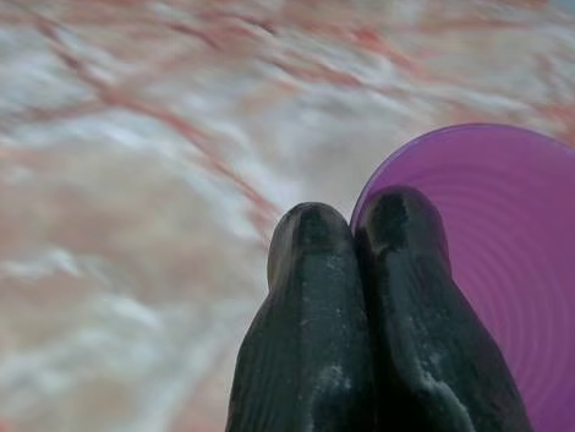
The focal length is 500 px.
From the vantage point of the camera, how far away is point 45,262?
11.42 inches

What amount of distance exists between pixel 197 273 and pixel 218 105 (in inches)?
7.88

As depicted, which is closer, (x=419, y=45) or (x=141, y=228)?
(x=141, y=228)

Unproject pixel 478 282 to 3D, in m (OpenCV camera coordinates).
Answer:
(0.054, 0.019, 0.138)

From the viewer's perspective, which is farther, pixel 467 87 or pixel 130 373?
pixel 467 87

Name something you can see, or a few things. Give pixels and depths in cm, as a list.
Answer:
- cup [556,299]: 12.9 cm

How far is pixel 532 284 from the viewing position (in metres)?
0.132

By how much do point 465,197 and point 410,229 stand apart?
5.4 cm

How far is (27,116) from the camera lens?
40.9 centimetres

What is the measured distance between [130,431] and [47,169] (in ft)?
0.700

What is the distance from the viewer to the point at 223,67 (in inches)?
19.72

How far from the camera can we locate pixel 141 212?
327 mm

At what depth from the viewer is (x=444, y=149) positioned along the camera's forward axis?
12.3 cm

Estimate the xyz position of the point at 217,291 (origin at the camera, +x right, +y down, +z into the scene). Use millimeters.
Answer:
(-39, 42, 279)

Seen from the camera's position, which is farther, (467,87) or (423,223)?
(467,87)

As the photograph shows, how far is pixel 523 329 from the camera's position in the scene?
0.132m

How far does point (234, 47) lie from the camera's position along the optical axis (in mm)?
544

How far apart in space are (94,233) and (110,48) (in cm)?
29.0
